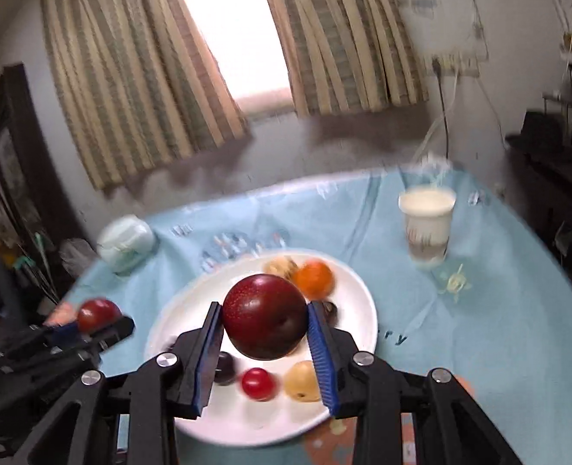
- Ranking the spot at column 58, row 280 and the spot at column 348, row 170 by distance from the camera, which comes out farther?
- The spot at column 58, row 280
- In three-dimensional space, how far apart are the spot at column 420, row 204 and the spot at column 378, row 261?
- 0.10 meters
- How far is the spot at column 107, row 115 from where the picture was taken?
- 0.92 meters
- Depth ordering question: the spot at column 420, row 204 in front of the spot at column 375, row 24 relative to the camera?
- Yes
- Depth estimate for the spot at column 378, row 261, please.
- 0.35 meters
- The spot at column 107, row 115 from the spot at column 277, row 170, distance?
- 0.83 meters
- Distance, the spot at column 348, row 170 to the spot at column 58, row 280?
- 1.84 meters
- Can you tell how far the spot at column 277, row 170 is from the camera?
- 1.08 meters
